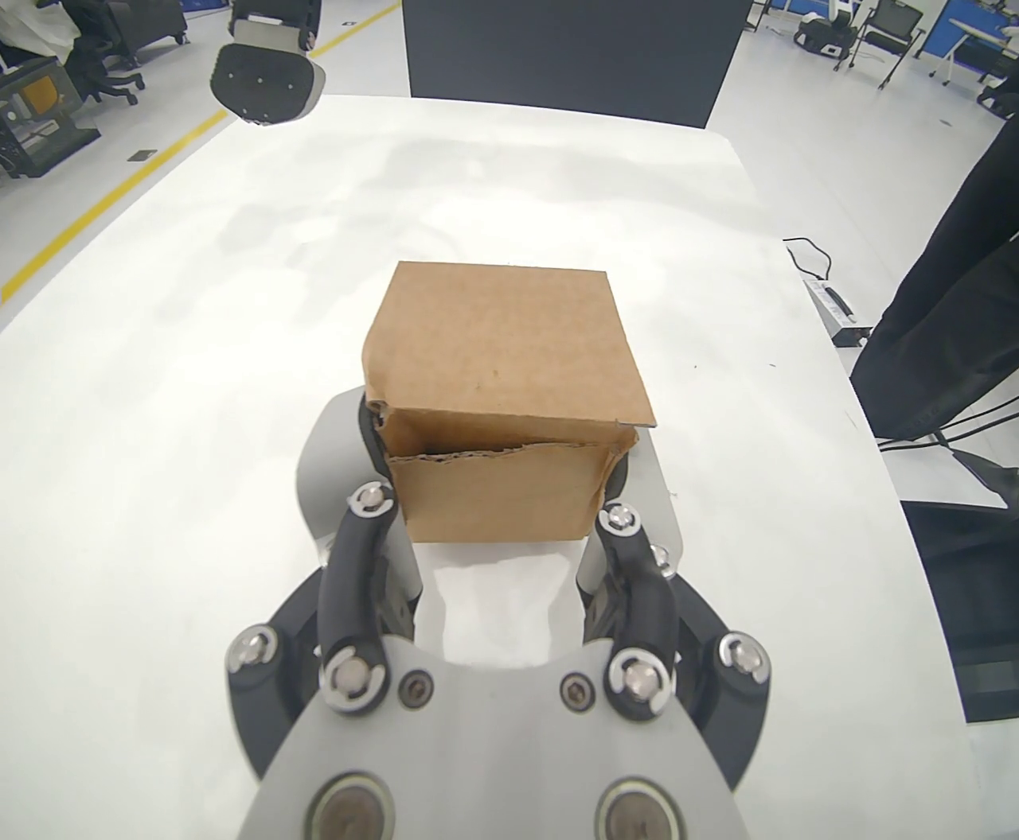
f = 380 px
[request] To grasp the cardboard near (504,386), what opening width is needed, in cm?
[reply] 7.3 cm or so.
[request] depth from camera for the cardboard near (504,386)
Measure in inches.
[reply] It's roughly 4.0 in from the lens.
